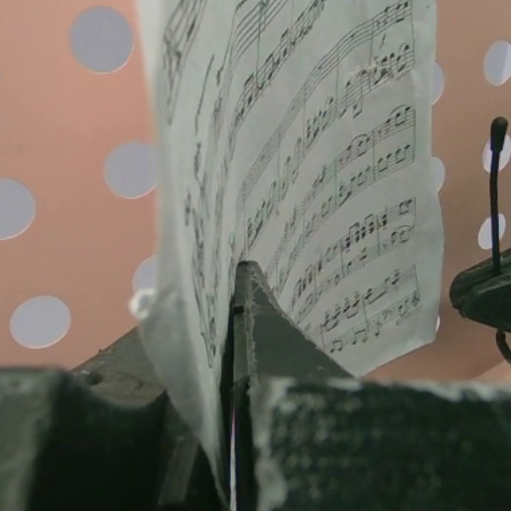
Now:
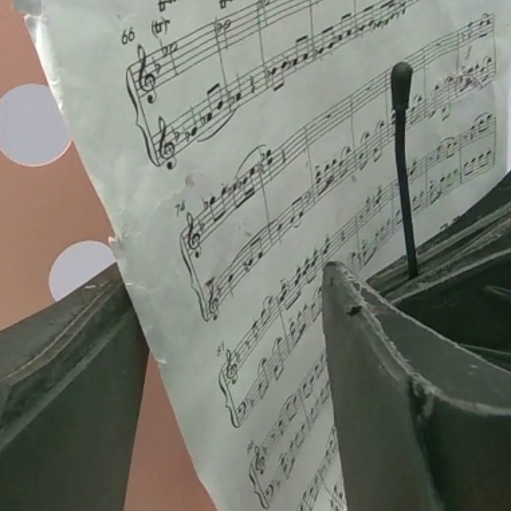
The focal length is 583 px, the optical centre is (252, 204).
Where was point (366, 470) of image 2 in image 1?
on the gripper
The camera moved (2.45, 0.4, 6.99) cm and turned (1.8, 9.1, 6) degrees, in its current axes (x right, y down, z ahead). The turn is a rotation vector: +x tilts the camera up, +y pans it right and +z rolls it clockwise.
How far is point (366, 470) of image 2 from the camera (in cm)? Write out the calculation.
Same point in image 1: it moves with the camera, so can't triangulate
Depth by eye ≈ 8.9 cm
